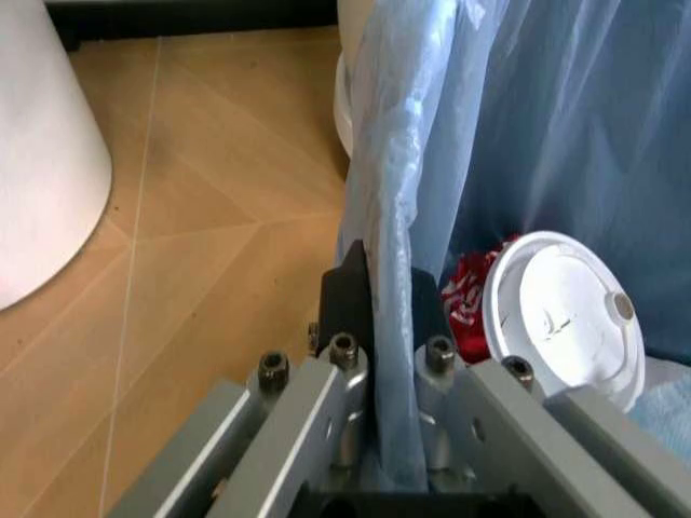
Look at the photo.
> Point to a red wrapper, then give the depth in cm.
(471, 305), 20 cm
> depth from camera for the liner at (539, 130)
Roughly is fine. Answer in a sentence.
I'd say 19 cm.
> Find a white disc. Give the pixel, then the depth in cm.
(561, 317), 18 cm
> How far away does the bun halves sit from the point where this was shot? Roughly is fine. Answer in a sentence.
I can't tell, because I don't see any bun halves.
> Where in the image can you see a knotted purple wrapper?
I can't see the knotted purple wrapper here.
